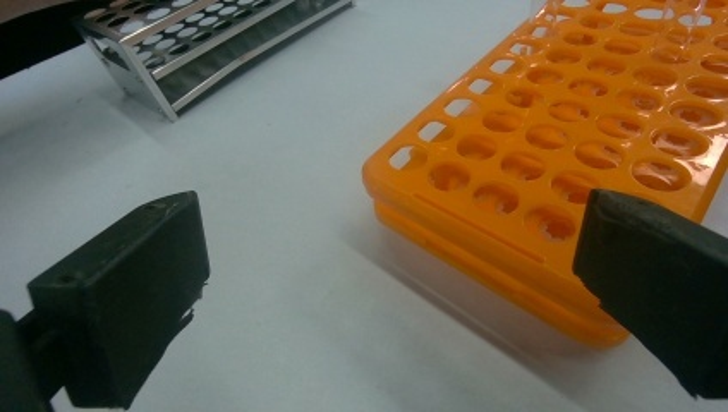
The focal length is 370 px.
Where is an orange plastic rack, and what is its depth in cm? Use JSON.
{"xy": [579, 112], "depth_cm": 17.9}
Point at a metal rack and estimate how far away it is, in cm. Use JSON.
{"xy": [172, 45], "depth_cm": 30.7}
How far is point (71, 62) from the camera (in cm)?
44.2
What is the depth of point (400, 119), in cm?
27.3
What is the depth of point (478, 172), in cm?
16.0
